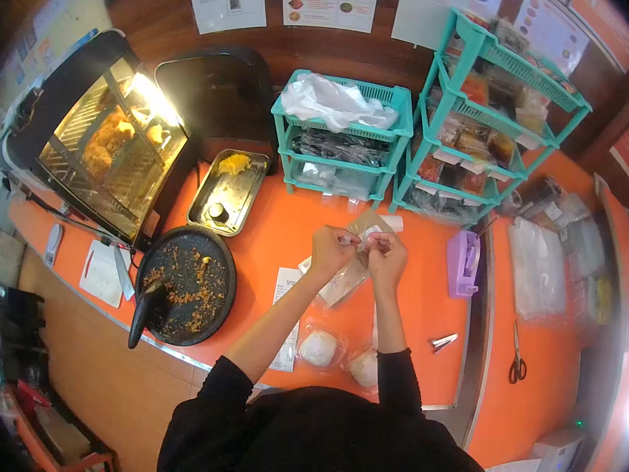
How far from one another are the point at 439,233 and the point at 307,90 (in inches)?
24.06

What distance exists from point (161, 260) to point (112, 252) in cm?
28.6

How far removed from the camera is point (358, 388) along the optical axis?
48.9 centimetres

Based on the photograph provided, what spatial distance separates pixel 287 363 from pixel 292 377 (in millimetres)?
41

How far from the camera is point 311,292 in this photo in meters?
0.372

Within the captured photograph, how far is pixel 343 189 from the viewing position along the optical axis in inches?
27.60

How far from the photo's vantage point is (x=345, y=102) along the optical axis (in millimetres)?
500

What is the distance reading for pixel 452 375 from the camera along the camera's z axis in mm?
526

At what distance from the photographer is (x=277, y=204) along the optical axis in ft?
2.433

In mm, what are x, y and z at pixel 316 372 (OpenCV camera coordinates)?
(2, 343, 541)

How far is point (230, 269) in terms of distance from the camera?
0.615 metres

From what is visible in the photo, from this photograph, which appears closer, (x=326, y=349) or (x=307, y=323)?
(x=326, y=349)

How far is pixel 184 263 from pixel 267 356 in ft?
1.528

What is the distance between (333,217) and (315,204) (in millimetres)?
71

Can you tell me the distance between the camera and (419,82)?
0.534m

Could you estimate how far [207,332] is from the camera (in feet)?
1.848

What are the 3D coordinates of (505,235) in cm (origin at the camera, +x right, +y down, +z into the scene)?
(62.1, -0.8, 61.0)

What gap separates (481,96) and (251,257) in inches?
27.19

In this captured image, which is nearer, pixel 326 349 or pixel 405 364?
pixel 405 364

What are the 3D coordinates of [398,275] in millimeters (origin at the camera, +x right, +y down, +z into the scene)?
(147, 69, 405)
